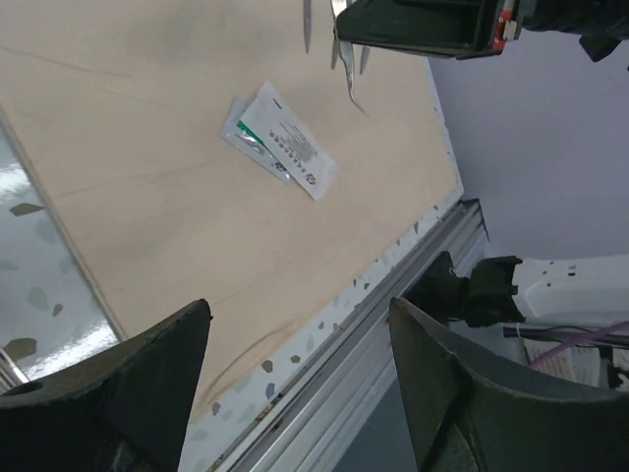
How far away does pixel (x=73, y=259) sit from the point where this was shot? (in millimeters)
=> Its depth is about 266 millimeters.
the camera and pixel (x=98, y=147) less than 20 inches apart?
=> yes
